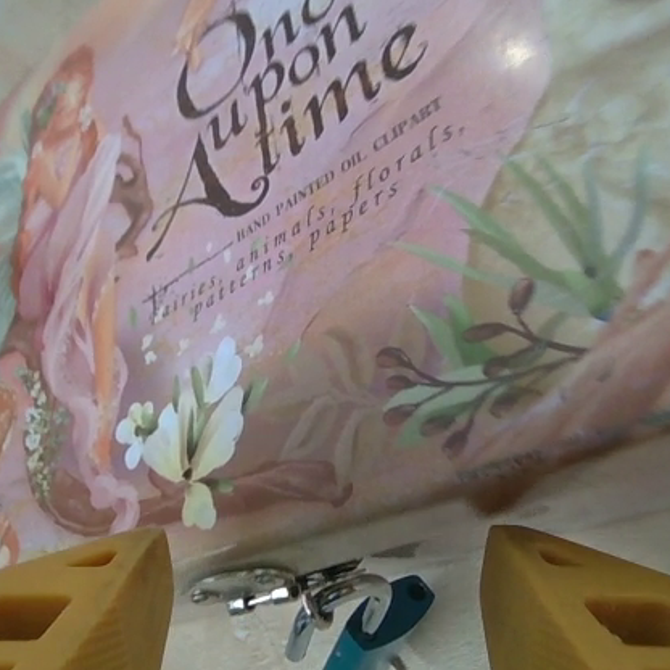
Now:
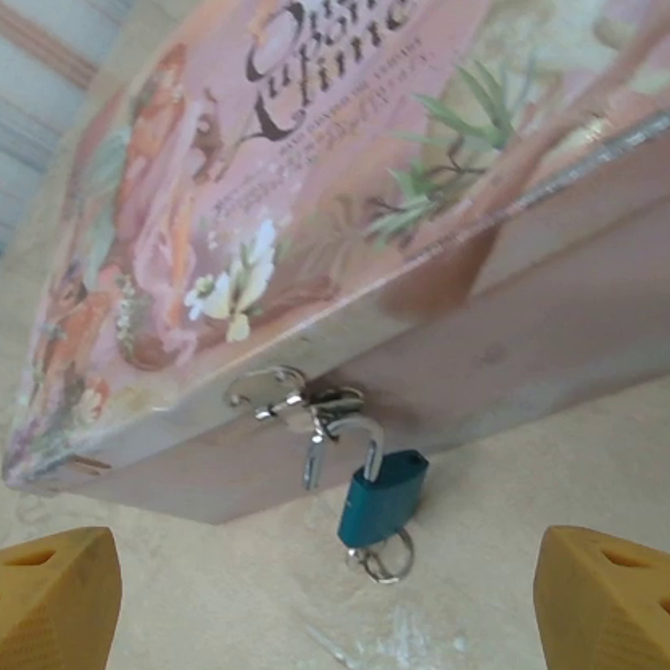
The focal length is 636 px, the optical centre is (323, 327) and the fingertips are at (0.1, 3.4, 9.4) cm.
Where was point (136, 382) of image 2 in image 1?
[56, 544]
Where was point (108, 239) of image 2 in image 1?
[7, 313]
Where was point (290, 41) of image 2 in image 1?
[238, 68]
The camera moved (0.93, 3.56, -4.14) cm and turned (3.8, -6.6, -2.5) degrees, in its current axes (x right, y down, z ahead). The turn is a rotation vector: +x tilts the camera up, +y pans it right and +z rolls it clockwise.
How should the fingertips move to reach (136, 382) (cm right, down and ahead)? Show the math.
In image 1: (56, 544)
Lens distortion: small
Without the rotation = (56, 544) rotated by (-3.8, 6.6, 2.5) degrees = (124, 572)
Shift in y = 572 - 382 = 190 px
Pixels from centre = 572 - 327 = 245 px
Depth = (focal length * move down - pixels from centre * move ahead) / shift = (636 * 3.56 - 245 * (-4.14)) / 190 = (2264.16 - (-1014.3)) / 190 = 3278.46 / 190 = 17.3 cm
Right of the camera = (x - centre x) * depth / focal length = (136 - 323) * 17.3 / 636 = -5.1 cm
Down from the camera = (y - centre y) * depth / focal length = (382 - 327) * 17.3 / 636 = 1.5 cm
From the fingertips = (right, down, depth) - fingertips = (-5.1, 1.5, 17.3) - (0.1, 3.4, 9.4) = (-5.2, -1.9, 7.9) cm
Between the fingers? no
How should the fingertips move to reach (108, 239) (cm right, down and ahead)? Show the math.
In image 1: (7, 313)
Lens distortion: small
Without the rotation = (7, 313) rotated by (-3.8, 6.6, 2.5) degrees = (94, 343)
Shift in y = 343 - 239 = 104 px
Pixels from centre = 343 - 327 = 16 px
Depth = (focal length * move down - pixels from centre * move ahead) / shift = (636 * 3.56 - 16 * (-4.14)) / 104 = (2264.16 - (-66.24)) / 104 = 2330.4 / 104 = 22.4 cm
Right of the camera = (x - centre x) * depth / focal length = (108 - 323) * 22.4 / 636 = -7.6 cm
Down from the camera = (y - centre y) * depth / focal length = (239 - 327) * 22.4 / 636 = -3.1 cm
From the fingertips = (right, down, depth) - fingertips = (-7.6, -3.1, 22.4) - (0.1, 3.4, 9.4) = (-7.7, -6.5, 13.0) cm
Between the fingers? no
